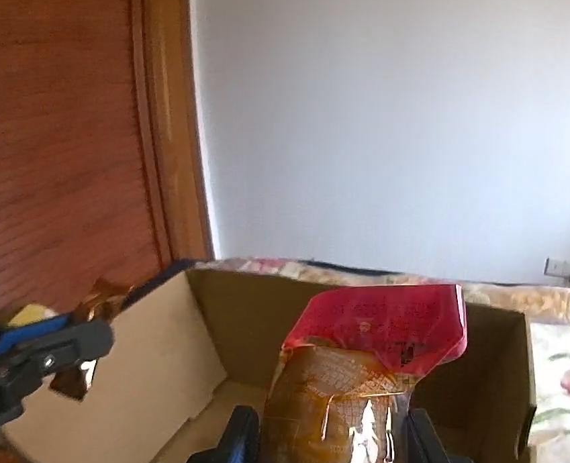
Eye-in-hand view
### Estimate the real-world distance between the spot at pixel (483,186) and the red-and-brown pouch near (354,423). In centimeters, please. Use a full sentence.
The spot at pixel (483,186) and the red-and-brown pouch near (354,423) sit about 182.0 centimeters from each other.

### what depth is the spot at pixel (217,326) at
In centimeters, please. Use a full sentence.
From the lens, the spot at pixel (217,326) is about 38.9 centimeters away.

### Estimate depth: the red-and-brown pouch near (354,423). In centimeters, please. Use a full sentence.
The camera is separated from the red-and-brown pouch near (354,423) by 8.9 centimeters.

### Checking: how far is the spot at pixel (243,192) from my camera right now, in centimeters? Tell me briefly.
The depth of the spot at pixel (243,192) is 222.1 centimeters.

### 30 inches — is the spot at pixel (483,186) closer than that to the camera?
no

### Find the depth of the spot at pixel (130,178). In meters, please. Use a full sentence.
Seen from the camera, the spot at pixel (130,178) lies at a depth of 1.082 meters.

